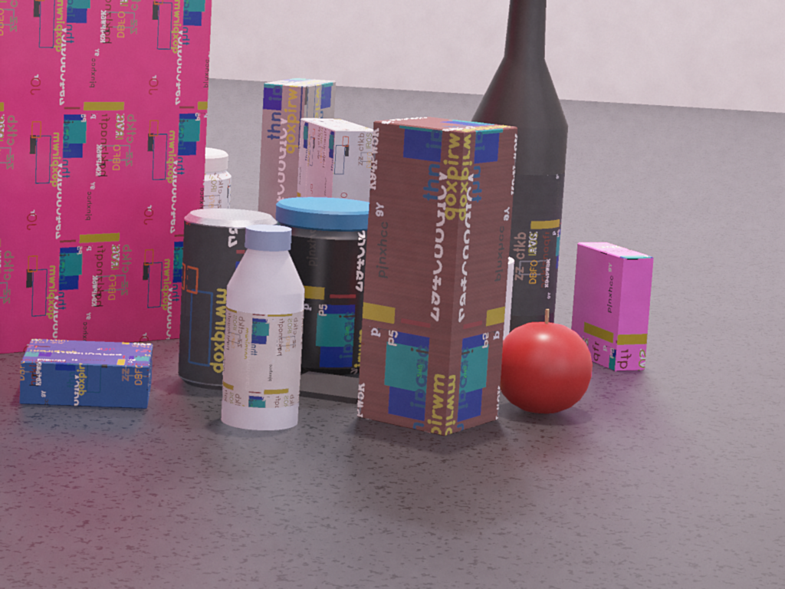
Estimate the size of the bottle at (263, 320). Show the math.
True span ≈ 13.5 cm
Endpoints: (258, 430), (269, 224)
Span in pixels = √((269 − 258)² + (430 − 224)²) = 206 px
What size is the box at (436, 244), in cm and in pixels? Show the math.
True span ≈ 20.8 cm
Endpoints: (425, 431), (445, 119)
Span in pixels = √((445 − 425)² + (431 − 119)²) = 313 px
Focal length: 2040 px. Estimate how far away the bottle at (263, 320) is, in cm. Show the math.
Depth = focal length × true span ÷ span in pixels = 2040 × 13.5 ÷ 206 = 133.7 cm
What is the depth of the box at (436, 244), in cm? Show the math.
Depth = focal length × true span ÷ span in pixels = 2040 × 20.8 ÷ 313 = 135.6 cm
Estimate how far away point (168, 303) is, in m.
1.605
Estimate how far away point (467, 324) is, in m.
1.354
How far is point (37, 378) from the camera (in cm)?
136.9
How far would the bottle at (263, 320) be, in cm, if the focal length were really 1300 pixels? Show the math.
Depth = focal length × true span ÷ span in pixels = 1300 × 13.5 ÷ 206 = 85.2 cm
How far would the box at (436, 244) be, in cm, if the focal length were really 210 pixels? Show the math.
Depth = focal length × true span ÷ span in pixels = 210 × 20.8 ÷ 313 = 14.0 cm
